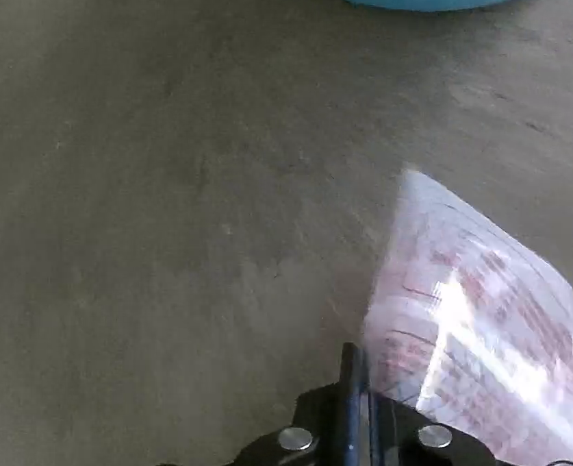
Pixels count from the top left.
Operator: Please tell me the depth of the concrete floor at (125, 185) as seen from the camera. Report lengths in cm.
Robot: approx. 19.7 cm
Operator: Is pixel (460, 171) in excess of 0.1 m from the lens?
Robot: yes
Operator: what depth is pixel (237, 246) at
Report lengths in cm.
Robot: approx. 17.4 cm
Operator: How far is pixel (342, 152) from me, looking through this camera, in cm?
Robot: approx. 16.3 cm
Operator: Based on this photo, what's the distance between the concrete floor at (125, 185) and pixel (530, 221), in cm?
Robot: approx. 18.0 cm
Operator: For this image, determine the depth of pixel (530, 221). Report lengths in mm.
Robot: approx. 137 mm
